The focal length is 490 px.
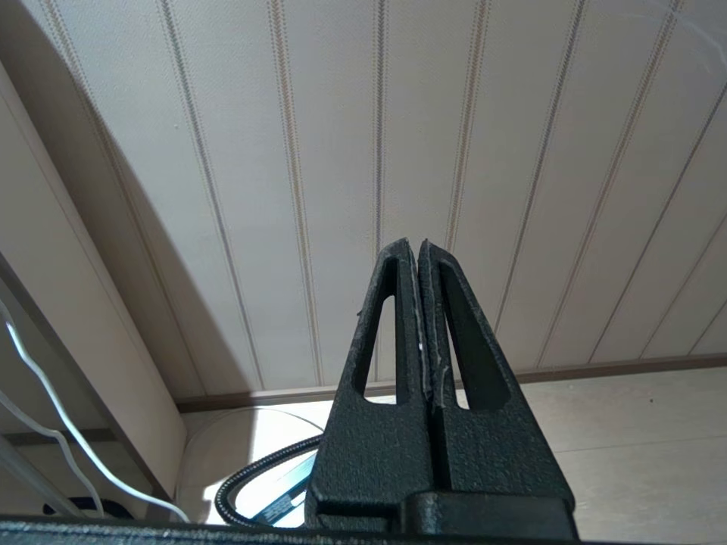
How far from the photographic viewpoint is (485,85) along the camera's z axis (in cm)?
58.9

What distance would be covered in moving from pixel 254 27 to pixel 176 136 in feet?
0.585

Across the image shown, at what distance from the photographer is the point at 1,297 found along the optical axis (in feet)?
1.778

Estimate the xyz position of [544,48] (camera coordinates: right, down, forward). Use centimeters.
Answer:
(20.9, -26.0, 56.1)

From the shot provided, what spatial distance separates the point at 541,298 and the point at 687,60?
41.9cm

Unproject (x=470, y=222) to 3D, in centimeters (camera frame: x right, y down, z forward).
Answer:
(16.1, -7.6, 73.2)

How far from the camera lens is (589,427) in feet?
3.314

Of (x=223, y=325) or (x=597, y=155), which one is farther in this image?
(x=223, y=325)

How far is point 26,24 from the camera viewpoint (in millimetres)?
539

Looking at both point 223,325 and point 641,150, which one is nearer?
point 641,150

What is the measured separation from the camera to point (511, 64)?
572 mm

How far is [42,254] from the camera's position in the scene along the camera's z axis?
0.582 meters

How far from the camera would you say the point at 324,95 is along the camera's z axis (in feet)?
1.954

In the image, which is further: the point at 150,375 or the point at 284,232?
the point at 150,375

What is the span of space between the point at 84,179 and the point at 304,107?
328 mm

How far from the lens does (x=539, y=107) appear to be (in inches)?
24.04

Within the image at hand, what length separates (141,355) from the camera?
2.780 feet

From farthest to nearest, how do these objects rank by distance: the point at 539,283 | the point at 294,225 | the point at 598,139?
the point at 539,283 > the point at 294,225 > the point at 598,139

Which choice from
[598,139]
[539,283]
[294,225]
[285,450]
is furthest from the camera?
[285,450]

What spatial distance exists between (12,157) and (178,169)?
18.5cm

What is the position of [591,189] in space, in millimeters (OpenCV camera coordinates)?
(328, -120, 696)

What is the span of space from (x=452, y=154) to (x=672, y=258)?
1.442 feet

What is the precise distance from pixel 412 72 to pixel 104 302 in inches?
21.69
